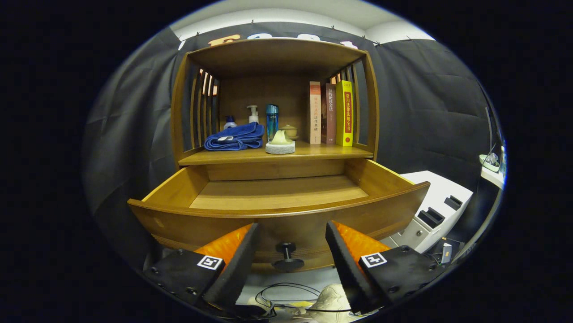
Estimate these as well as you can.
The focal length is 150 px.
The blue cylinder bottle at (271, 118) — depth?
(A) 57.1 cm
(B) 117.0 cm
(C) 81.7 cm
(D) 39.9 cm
A
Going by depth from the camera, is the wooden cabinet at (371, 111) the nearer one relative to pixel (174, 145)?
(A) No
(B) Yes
A
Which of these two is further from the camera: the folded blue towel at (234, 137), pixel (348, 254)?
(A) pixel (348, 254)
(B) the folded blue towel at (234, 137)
B
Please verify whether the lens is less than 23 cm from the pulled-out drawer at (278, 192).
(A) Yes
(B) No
B
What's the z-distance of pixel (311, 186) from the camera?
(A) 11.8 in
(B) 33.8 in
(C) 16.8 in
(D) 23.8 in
C
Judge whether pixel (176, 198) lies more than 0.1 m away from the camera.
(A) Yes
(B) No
A
